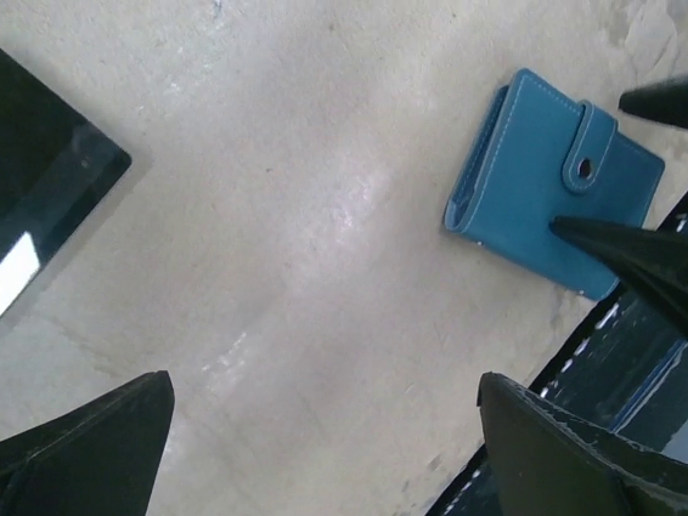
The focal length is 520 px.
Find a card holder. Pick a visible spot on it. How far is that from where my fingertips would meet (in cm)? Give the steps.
Where the fingertips would meet: pixel (322, 381), depth: about 14.8 cm
Card holder: pixel (556, 164), depth: about 24.0 cm
Ahead = object depth - fingertip depth = 24.0 - 14.8 = 9.2 cm
Right of the fingertips: about 10.2 cm
Down from the fingertips: about -8.5 cm
Total distance = sqrt(ahead^2 + right^2 + down^2) = sqrt(9.2^2 + 10.2^2 + (-8.5)^2) = 16.2 cm
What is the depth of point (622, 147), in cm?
25.2
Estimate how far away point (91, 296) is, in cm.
19.6
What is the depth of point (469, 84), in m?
0.232
